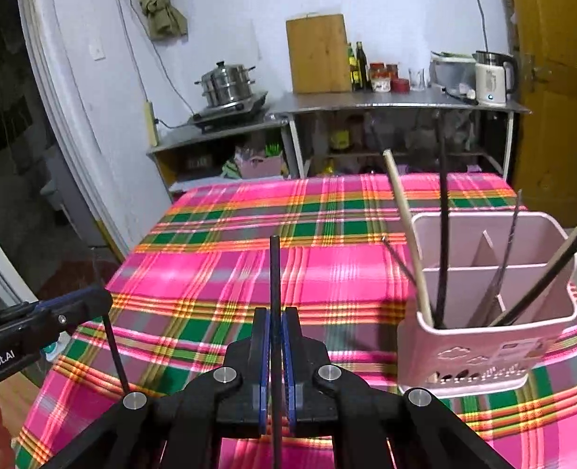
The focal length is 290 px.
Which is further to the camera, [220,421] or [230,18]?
[230,18]

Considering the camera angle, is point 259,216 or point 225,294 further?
point 259,216

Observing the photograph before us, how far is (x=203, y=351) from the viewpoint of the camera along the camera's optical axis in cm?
31.2

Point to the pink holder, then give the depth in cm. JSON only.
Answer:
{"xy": [485, 342], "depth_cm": 16.2}

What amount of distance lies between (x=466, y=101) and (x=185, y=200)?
3.847ft

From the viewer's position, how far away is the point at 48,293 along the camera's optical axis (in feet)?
5.294

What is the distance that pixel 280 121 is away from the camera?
1.156 metres

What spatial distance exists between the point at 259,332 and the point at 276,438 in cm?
5.1

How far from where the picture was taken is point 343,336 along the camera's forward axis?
29.8 centimetres

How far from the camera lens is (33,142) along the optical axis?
6.547 ft

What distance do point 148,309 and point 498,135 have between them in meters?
1.620

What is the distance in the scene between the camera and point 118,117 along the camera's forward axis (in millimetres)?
1103

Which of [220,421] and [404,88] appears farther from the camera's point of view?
[404,88]

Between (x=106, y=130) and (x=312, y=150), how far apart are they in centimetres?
105.0

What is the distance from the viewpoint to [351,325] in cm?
30.7

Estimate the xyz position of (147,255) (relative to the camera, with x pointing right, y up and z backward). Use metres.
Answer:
(-0.264, -0.038, -0.498)

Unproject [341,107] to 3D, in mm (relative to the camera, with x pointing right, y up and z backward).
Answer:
(217, 515, -1082)

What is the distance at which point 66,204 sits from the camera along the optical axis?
5.416ft

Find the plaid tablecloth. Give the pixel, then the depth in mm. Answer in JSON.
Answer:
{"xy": [226, 267], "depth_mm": 431}
